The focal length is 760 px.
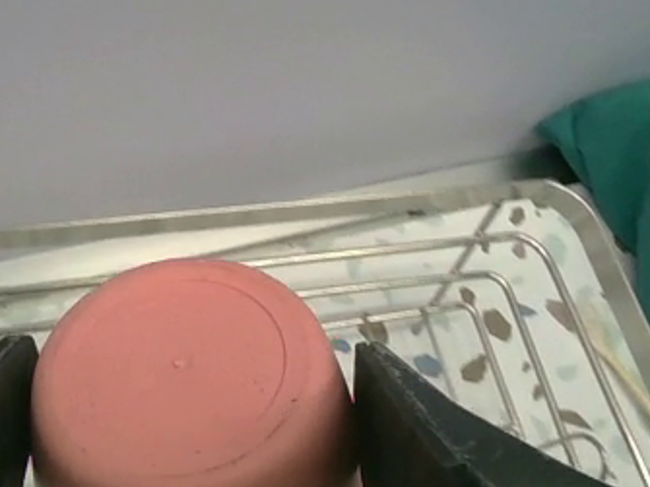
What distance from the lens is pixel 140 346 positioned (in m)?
0.128

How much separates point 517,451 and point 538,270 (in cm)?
36.1

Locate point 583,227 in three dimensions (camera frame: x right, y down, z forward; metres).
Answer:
(0.104, -0.006, 0.322)

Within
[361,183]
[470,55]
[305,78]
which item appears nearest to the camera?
[305,78]

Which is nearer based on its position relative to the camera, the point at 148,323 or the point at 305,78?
the point at 148,323

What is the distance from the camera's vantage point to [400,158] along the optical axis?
0.440 m

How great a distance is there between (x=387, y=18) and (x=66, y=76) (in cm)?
13.7

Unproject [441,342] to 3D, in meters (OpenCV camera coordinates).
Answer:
(0.059, 0.051, 0.403)

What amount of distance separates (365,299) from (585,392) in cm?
12.5

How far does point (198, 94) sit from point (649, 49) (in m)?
0.271

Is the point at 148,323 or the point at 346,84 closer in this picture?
the point at 148,323

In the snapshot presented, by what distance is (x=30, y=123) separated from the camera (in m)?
0.290

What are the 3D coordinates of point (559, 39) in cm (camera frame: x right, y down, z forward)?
(11.9, -10.4, 40.1)

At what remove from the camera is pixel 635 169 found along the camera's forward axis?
44.2 cm

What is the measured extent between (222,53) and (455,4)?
109mm

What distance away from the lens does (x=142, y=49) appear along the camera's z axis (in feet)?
0.916

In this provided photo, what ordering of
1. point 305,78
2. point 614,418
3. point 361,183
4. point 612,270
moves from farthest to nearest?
point 361,183 > point 614,418 > point 305,78 > point 612,270

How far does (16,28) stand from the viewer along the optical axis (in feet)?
0.808

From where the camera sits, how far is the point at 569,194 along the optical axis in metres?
0.319

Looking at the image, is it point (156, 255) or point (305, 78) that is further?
point (156, 255)

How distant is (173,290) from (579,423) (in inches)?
12.65

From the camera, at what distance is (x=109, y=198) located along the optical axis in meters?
0.359

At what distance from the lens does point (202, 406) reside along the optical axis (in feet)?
0.401
